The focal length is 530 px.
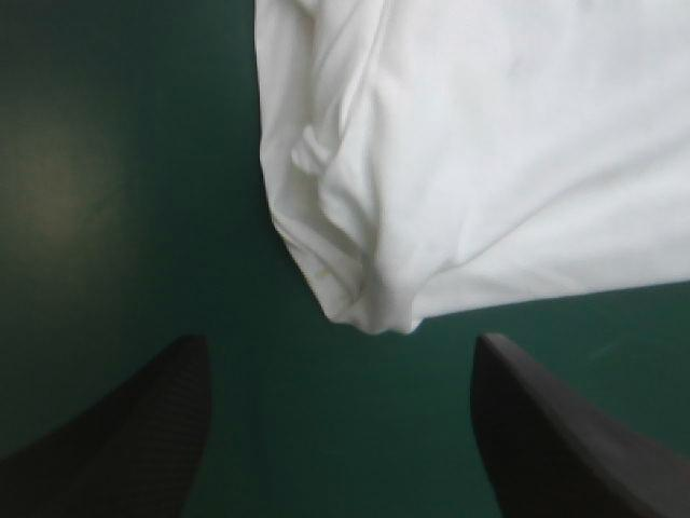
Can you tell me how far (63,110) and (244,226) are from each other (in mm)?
73

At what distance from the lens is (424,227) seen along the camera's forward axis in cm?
16.9

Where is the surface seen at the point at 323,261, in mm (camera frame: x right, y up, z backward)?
(-6, -11, -196)

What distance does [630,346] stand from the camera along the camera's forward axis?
0.23 metres

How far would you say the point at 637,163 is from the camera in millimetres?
209

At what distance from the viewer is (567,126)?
20.1 cm

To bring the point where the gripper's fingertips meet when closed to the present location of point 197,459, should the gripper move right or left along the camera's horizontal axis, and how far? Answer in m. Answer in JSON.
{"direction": "left", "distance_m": 0.031}

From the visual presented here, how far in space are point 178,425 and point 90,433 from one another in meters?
0.02

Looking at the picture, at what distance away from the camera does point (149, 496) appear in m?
0.09

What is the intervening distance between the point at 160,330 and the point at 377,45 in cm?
13.1

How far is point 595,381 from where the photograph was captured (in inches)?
9.03

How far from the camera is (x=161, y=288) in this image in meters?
0.20

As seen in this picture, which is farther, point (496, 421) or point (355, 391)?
point (355, 391)

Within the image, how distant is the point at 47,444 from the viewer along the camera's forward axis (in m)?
0.07

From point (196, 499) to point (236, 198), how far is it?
12.8cm

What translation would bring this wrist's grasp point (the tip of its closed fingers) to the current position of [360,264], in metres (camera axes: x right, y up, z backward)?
(0.005, 0.020, -0.065)

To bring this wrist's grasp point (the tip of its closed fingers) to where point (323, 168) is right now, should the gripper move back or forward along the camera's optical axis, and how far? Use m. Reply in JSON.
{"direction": "forward", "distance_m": 0.049}

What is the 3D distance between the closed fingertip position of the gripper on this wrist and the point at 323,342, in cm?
9.5

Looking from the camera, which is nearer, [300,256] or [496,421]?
[496,421]

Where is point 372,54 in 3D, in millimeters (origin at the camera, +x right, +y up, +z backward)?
(10, 54, -163)

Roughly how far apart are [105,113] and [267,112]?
0.184 feet

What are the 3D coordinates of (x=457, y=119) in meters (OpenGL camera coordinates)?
(0.039, 0.038, -0.178)

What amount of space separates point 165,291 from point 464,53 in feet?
0.45

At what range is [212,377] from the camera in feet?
0.69
